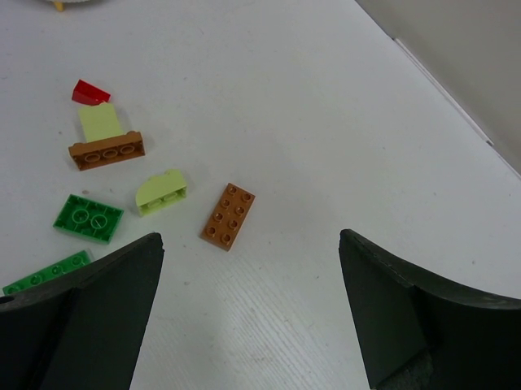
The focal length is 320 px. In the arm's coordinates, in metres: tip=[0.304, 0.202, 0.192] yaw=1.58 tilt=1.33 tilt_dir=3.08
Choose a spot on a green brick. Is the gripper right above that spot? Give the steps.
Green brick: pixel (87, 218)
Spot straight below the gripper: (210, 295)
Offset right in the picture: about -0.111 m
Offset up in the picture: about 0.055 m
Picture right, in the arm's axes = (cos(yaw), sin(yaw)) = (cos(1.58), sin(1.58)) = (-0.009, 1.000)
Picture up, in the arm's axes = (-sin(yaw), cos(yaw)) = (-1.000, -0.009)
Move = offset right * picture right + offset up * picture up = -0.111 * (-0.009, 1.000) + 0.055 * (-1.000, -0.009) = (-0.054, -0.111) m
Goal = tip + move = (0.304, 0.202) + (-0.054, -0.111) = (0.250, 0.091) m
Distance to move = sqrt((-0.054)^2 + (-0.111)^2) = 0.123 m
Lined up (within 0.02 m)? 0.123 >= 0.02, so no
